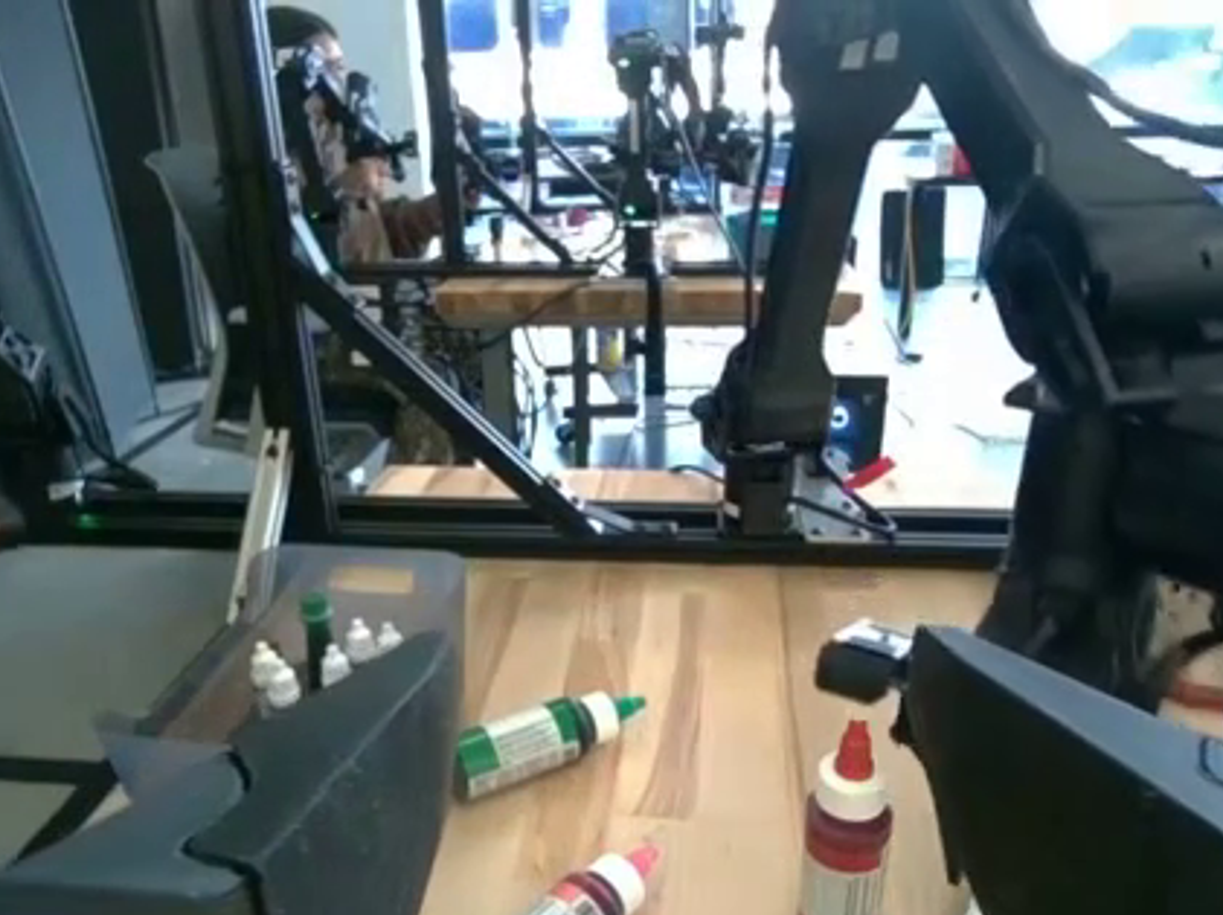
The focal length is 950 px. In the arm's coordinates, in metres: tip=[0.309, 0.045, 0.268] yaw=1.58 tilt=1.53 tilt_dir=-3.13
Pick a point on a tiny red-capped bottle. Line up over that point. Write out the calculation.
Tiny red-capped bottle: pixel (849, 811)
Going straight down, the gripper lands: below the image
Gap right in the image ≈ 0.067 m
Gap up in the image ≈ 0.200 m
Image right, in the arm's axes = (cos(yaw), sin(yaw)) = (cos(1.58), sin(1.58)) = (-0.009, 1.000)
Image up, in the arm's axes = (-sin(yaw), cos(yaw)) = (-1.000, -0.009)
Move = gap right * image right + gap up * image up = 0.067 * (-0.009, 1.000) + 0.200 * (-1.000, -0.009) = (-0.201, 0.065) m
New position = tip + move = (0.309, 0.045) + (-0.201, 0.065) = (0.108, 0.110) m
Length of the move = sqrt((-0.201)^2 + 0.065^2) = 0.211 m
Lined up to begin with (within 0.02 m)? 0.211 >= 0.02, so no
